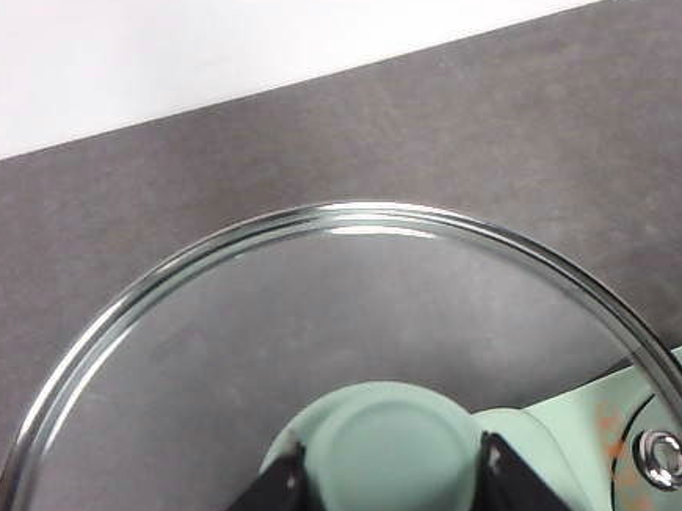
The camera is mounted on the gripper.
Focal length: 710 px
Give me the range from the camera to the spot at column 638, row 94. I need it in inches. 21.8 inches.
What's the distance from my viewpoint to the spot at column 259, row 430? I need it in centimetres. 17.9 centimetres.
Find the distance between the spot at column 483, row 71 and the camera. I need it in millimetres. 569 millimetres.
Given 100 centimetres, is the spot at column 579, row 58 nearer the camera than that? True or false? True.
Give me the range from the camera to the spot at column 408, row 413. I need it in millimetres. 114 millimetres.
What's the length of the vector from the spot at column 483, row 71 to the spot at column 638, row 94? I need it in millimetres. 123 millimetres.
